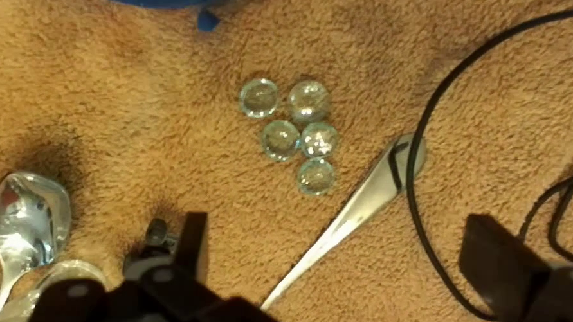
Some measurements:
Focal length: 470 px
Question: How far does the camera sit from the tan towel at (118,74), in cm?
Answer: Estimated at 20.9 centimetres.

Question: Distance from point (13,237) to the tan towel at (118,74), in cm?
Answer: roughly 9.1 centimetres

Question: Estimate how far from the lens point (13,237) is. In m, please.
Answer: It's about 0.209 metres away.

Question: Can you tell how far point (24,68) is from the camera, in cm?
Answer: Roughly 20.2 centimetres.

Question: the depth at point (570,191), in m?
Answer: 0.257 metres or so.

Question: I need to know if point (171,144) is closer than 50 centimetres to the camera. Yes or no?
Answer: yes

